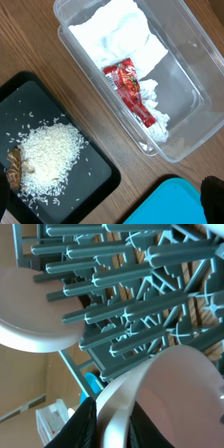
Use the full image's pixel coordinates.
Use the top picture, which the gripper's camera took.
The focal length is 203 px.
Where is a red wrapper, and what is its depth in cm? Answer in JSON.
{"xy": [129, 90], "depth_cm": 37.3}
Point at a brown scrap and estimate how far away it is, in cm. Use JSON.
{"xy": [16, 168], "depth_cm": 35.9}
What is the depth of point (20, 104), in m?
0.383
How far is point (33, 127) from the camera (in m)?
0.385
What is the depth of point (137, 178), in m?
0.419
